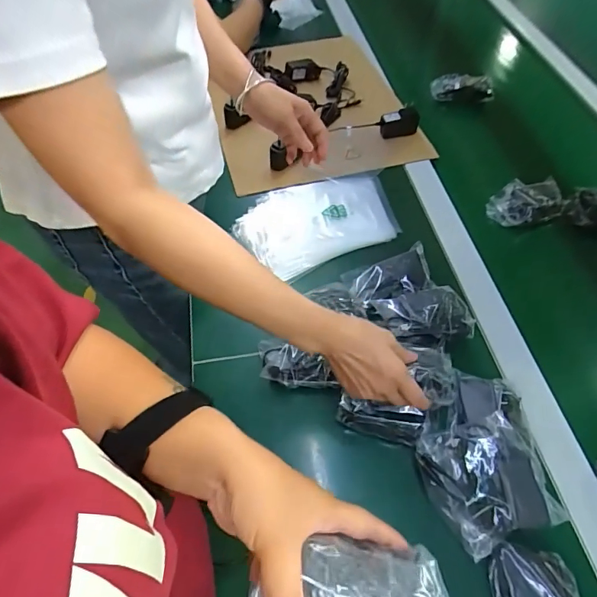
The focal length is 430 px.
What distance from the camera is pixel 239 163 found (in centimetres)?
84.3

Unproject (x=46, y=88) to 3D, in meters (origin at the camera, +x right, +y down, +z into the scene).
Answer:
(-0.167, -0.138, 0.285)

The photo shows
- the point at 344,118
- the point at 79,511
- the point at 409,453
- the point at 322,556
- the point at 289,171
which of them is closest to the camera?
the point at 79,511

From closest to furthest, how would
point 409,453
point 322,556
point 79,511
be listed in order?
point 79,511 → point 322,556 → point 409,453

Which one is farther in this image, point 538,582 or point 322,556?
point 538,582

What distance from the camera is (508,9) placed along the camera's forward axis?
1412 mm

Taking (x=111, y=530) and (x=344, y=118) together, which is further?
(x=344, y=118)

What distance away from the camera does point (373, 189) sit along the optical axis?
76.1cm

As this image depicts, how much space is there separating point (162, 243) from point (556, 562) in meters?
0.485

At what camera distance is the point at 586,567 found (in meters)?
0.437

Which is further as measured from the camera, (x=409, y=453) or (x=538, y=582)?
(x=409, y=453)

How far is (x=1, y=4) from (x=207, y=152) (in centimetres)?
31.9

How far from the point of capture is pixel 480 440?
456 mm

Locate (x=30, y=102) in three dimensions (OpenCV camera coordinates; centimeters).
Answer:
(-18.1, -13.2, 29.1)

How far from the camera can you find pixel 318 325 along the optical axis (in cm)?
40.6

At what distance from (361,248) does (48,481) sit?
56.7 cm

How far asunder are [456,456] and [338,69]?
2.619 feet

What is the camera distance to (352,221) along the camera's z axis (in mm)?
717

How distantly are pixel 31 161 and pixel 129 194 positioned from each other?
21.7 cm

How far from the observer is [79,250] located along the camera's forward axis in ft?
1.822

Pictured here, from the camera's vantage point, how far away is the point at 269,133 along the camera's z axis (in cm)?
80.6

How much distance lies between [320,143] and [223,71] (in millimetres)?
162

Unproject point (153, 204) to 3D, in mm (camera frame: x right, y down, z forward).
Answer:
(-116, -75, 345)
